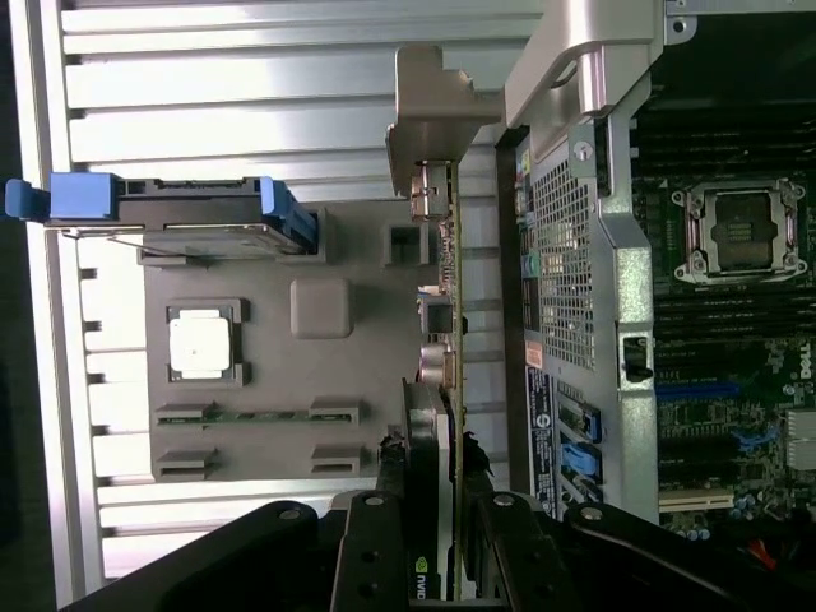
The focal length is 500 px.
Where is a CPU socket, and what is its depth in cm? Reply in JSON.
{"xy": [741, 222], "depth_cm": 36.9}
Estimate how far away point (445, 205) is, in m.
0.141
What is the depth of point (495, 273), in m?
0.387
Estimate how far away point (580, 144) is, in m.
0.231
